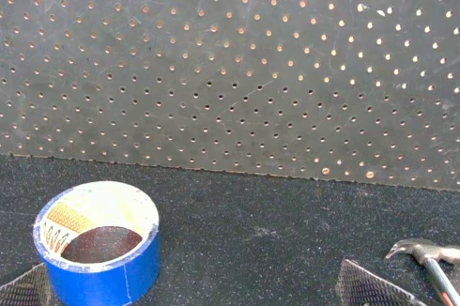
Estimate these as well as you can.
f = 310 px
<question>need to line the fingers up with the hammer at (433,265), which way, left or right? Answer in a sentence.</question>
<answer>I'd say right.</answer>
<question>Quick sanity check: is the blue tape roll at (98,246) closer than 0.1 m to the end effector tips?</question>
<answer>Nope</answer>
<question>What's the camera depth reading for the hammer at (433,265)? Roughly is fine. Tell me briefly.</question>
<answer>Roughly 0.25 m.</answer>
